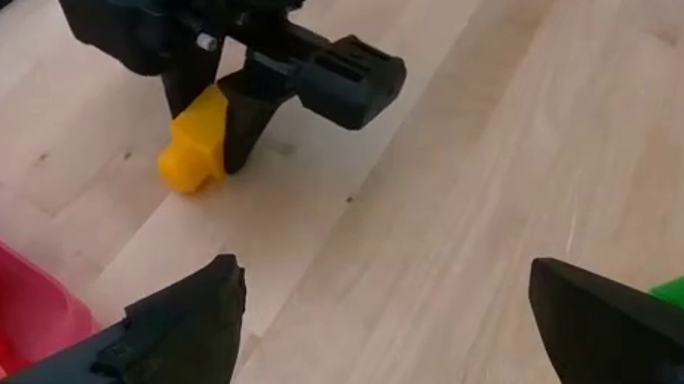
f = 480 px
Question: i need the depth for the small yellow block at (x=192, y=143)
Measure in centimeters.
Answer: 26.6 centimeters

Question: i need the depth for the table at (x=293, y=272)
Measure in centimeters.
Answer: 26.5 centimeters

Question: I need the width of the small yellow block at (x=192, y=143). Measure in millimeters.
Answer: 30 millimeters

